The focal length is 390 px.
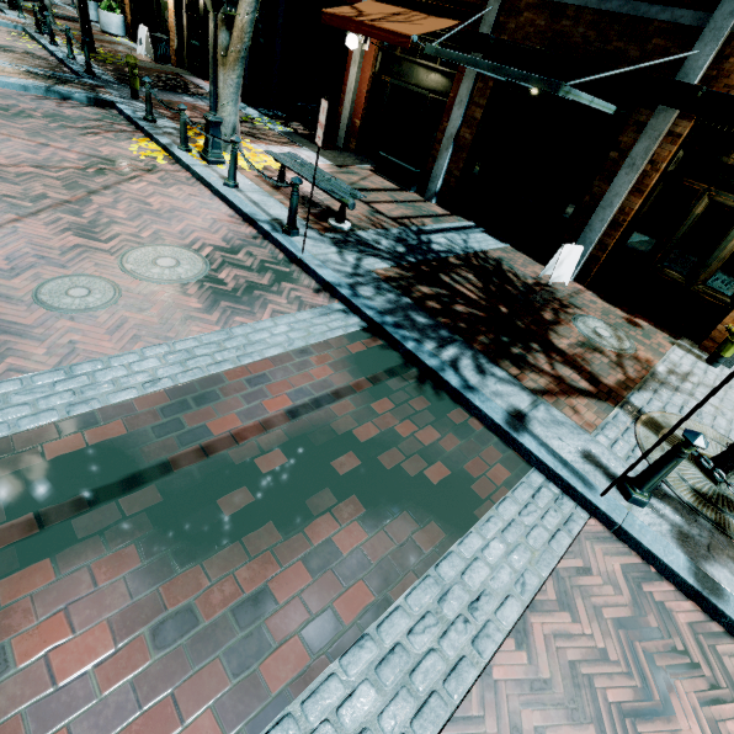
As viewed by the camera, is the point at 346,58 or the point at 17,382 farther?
the point at 346,58

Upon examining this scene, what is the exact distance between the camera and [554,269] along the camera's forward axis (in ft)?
24.2

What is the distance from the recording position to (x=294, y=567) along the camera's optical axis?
2662mm

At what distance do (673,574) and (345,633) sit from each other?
2.76 metres

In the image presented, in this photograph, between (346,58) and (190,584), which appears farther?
(346,58)

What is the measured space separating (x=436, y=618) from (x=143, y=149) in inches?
380

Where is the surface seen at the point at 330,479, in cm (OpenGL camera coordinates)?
(-29, -92, -324)

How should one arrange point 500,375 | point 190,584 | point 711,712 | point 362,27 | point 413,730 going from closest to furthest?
1. point 413,730
2. point 190,584
3. point 711,712
4. point 500,375
5. point 362,27

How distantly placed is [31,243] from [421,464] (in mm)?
5193

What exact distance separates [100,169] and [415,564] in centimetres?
799

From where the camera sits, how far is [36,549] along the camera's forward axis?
2.38m

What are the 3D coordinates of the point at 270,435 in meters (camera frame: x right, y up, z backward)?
(-0.83, -0.59, -3.42)

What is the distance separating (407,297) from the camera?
5.74 metres

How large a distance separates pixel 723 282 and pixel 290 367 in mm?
7482

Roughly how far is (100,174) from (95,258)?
296 centimetres

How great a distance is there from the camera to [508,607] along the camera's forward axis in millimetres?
2805

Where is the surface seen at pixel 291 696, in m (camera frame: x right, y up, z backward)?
(-0.41, -1.77, -2.16)

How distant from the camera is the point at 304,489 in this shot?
3113mm

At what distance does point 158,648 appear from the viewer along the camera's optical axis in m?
2.18

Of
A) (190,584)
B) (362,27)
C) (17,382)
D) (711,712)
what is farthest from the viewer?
(362,27)

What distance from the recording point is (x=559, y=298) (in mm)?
7163

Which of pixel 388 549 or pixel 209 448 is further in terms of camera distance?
pixel 209 448

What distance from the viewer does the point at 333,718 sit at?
84.1 inches
